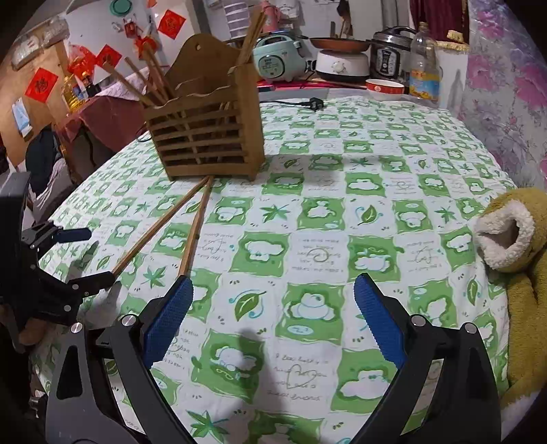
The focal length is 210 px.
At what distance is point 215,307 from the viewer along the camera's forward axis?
14.3 centimetres

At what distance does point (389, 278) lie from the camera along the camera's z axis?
13.7 cm

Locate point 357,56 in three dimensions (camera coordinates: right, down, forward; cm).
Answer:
(31.9, -61.7, 57.7)

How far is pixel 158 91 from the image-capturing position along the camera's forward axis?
0.22 metres

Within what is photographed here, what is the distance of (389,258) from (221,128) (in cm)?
21.3

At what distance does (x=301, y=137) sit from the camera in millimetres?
326

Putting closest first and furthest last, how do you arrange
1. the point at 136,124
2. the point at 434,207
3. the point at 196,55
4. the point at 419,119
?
the point at 434,207 < the point at 196,55 < the point at 419,119 < the point at 136,124

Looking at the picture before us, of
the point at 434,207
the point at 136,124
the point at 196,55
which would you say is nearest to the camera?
the point at 434,207

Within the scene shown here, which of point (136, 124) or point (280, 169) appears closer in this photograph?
point (280, 169)

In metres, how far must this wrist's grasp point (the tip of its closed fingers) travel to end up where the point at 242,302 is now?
0.04

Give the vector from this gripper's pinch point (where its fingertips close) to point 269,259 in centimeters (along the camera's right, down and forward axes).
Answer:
(-0.5, -0.3, 3.9)

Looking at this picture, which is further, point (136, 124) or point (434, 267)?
point (136, 124)

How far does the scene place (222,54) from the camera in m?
0.20

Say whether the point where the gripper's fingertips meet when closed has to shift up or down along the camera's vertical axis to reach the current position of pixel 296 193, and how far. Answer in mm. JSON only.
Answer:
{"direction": "up", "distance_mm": 63}

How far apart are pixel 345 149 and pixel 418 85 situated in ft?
1.58

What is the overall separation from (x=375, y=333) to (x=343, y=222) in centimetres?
11.9

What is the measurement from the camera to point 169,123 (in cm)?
22.1

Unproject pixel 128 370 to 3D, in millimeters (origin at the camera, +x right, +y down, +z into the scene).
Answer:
(-44, 46, 39)

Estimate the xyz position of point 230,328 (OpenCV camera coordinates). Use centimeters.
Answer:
(-3.1, 7.7, 13.1)

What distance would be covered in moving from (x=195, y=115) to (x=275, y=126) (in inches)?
7.86

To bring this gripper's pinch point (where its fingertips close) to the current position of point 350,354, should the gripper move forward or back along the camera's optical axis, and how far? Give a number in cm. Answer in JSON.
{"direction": "back", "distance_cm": 2.4}

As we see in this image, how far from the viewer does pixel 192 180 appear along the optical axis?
0.913ft

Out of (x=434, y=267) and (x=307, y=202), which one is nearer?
(x=434, y=267)

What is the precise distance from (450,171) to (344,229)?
208mm

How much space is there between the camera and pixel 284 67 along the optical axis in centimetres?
68.1

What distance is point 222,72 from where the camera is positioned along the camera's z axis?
8.49 inches

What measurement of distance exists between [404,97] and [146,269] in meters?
0.73
